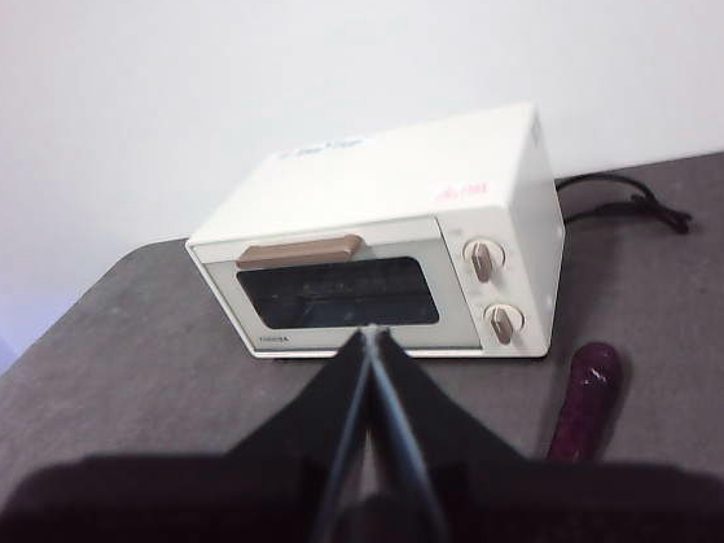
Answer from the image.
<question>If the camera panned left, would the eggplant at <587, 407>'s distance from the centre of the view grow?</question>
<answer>Yes</answer>
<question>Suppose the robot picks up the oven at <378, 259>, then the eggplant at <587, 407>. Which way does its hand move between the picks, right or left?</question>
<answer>Right</answer>
